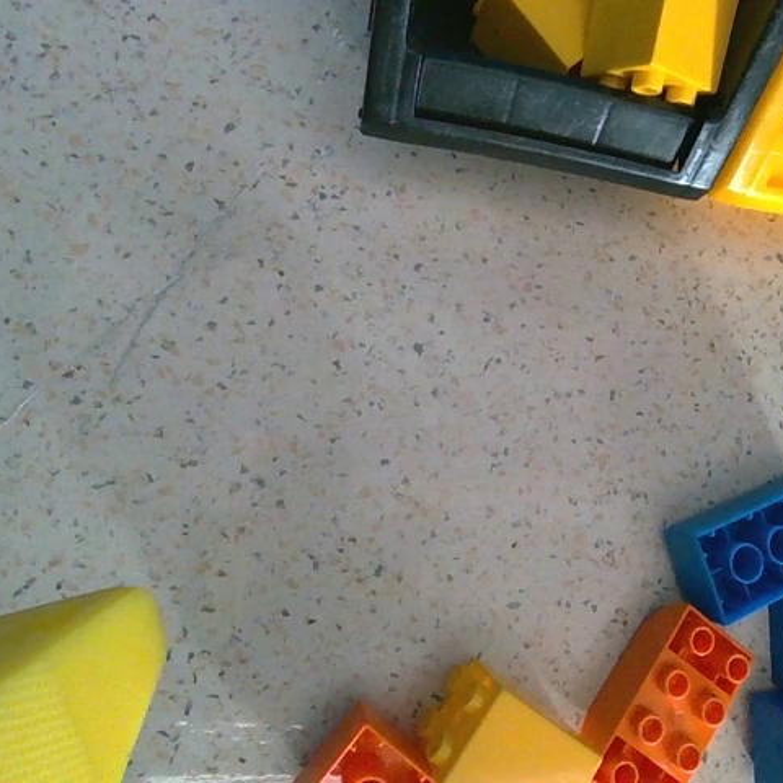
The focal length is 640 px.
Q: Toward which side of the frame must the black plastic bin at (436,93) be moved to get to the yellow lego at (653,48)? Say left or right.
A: right
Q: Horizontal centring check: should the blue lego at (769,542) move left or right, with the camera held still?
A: left
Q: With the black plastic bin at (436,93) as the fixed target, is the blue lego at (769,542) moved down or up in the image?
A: up
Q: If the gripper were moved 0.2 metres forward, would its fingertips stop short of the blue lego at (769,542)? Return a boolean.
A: false
